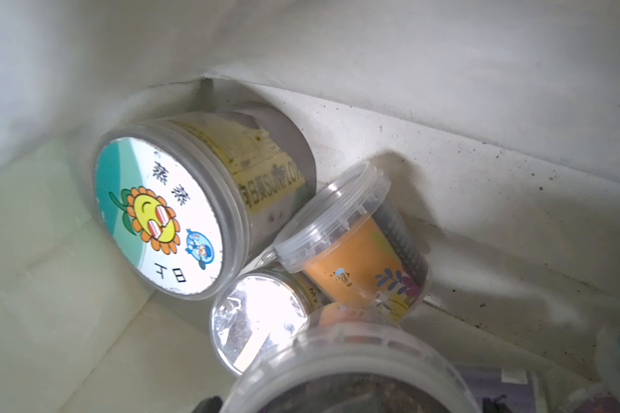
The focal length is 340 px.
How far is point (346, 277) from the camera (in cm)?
15.6
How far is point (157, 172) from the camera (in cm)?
14.2
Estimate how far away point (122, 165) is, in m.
0.15
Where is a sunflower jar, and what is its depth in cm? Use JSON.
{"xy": [205, 180], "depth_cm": 13.9}
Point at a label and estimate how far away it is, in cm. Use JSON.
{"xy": [154, 205], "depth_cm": 15.1}
